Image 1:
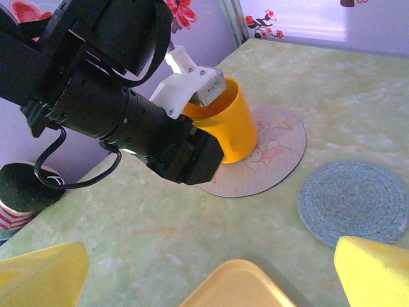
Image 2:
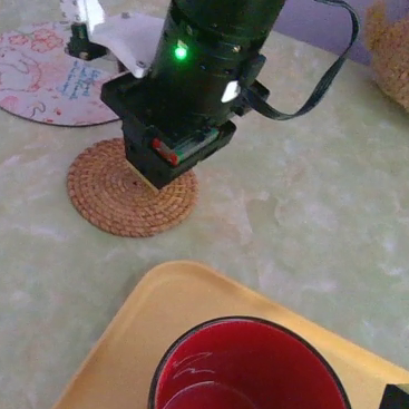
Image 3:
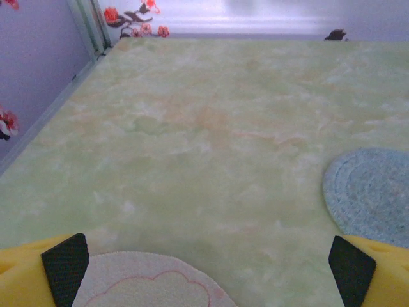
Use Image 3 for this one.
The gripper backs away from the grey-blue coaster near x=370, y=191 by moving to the left.
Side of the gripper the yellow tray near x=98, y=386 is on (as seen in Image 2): left
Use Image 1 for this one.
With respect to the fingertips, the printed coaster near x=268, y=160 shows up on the right side of the frame.
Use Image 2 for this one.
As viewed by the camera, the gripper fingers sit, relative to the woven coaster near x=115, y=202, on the right.
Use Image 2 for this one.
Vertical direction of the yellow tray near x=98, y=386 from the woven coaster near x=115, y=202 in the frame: down
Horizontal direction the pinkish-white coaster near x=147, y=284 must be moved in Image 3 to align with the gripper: right.
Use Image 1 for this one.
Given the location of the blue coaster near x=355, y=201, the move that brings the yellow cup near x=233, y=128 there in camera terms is 123 mm to the right, 83 mm down and 52 mm back.
